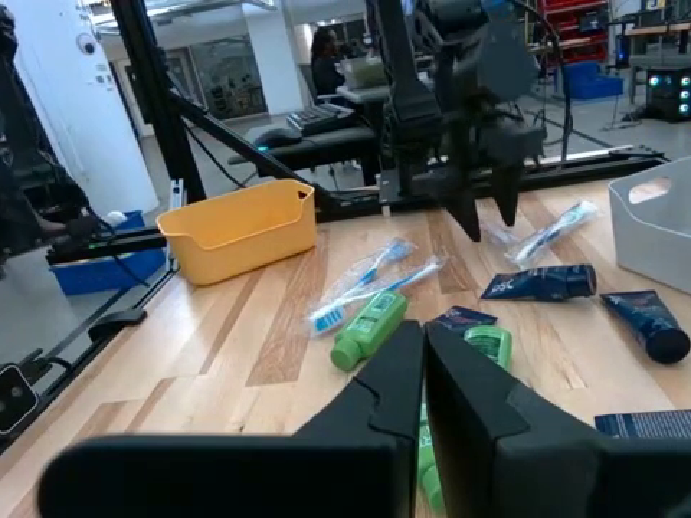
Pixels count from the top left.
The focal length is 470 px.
Input: I'd like the distance from the camera to the spot at pixel column 526, row 238. (Unit: cm)
Output: 56.0 centimeters.
Input: I'd like to know the distance between the spot at pixel column 272, row 389 and the spot at pixel column 648, row 105. (Unit: cm)
Output: 447.4 centimeters.
Input: Distance of the spot at pixel column 127, row 451 from the lens? (Unit: cm)
Output: 3.6 centimeters.
Input: Compute the depth of the spot at pixel column 328, row 230 in camera coordinates. (Unit: cm)
Output: 73.3 centimeters.
Input: distance from camera to the spot at pixel column 252, row 406? (Unit: cm)
Output: 37.9 centimeters.
Input: Could you check which is nearer to the camera, the spot at pixel column 131, row 150 or the spot at pixel column 272, row 389?
Output: The spot at pixel column 272, row 389.
Input: How far into the scene is the spot at pixel column 648, row 105, counting from the camera? (Unit: cm)
Output: 374.0 centimeters.
